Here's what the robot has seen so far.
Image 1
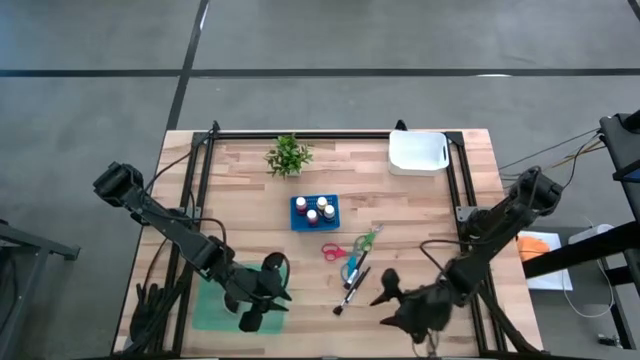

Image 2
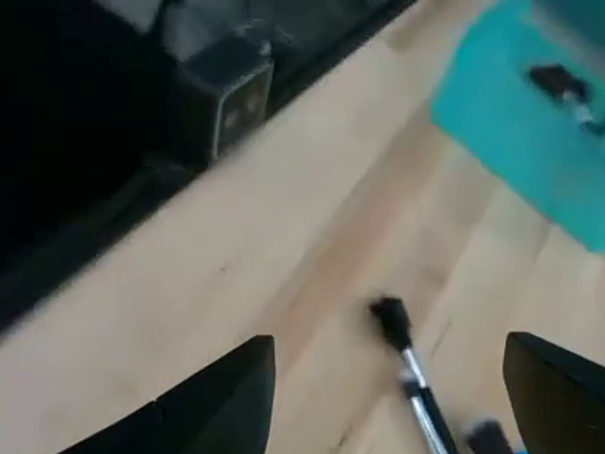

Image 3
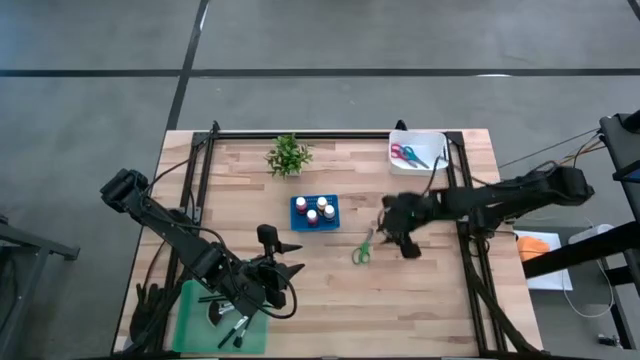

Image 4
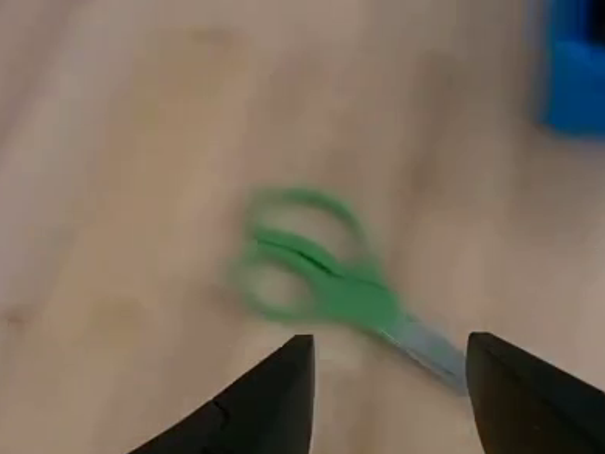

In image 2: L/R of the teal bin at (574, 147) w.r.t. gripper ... right
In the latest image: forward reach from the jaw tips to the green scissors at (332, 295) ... 8.5 centimeters
